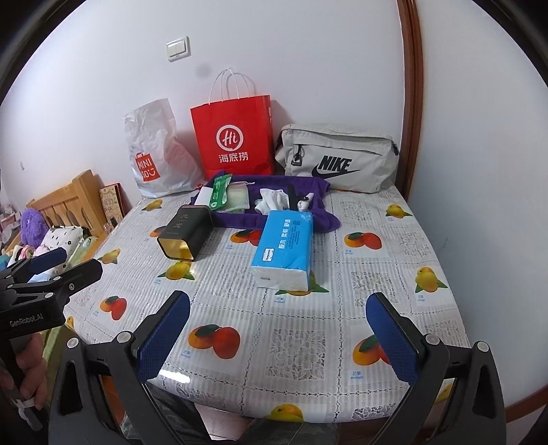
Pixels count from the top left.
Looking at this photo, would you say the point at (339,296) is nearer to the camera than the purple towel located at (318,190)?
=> Yep
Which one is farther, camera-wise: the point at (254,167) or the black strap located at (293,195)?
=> The point at (254,167) sits farther back.
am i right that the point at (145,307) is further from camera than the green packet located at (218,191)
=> Nope
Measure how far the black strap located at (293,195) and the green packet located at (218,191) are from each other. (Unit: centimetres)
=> Around 19.4 centimetres, point to point.
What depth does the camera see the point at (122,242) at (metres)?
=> I'd estimate 0.478 metres.
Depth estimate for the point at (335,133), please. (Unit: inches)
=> That's 21.4 inches.
